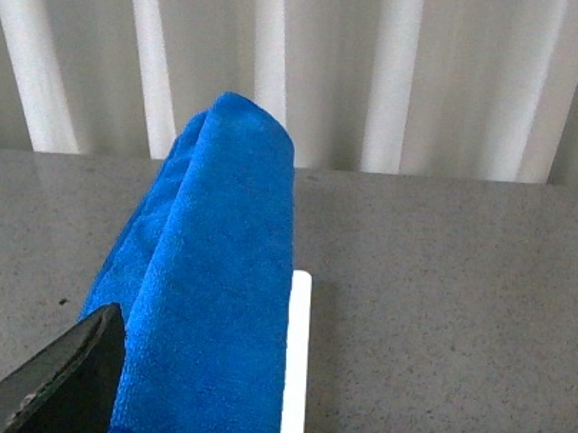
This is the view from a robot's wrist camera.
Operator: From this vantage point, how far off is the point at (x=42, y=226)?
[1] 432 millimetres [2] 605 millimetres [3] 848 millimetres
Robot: [2]
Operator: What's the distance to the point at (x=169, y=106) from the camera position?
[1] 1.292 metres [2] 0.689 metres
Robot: [2]
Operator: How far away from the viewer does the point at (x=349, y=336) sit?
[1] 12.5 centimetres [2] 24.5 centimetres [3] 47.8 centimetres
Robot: [3]
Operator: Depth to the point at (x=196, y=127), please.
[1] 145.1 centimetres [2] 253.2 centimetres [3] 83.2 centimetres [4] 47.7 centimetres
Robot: [4]
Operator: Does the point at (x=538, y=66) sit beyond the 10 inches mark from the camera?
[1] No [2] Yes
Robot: [2]
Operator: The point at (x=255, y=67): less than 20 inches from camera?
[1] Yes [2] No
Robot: [2]
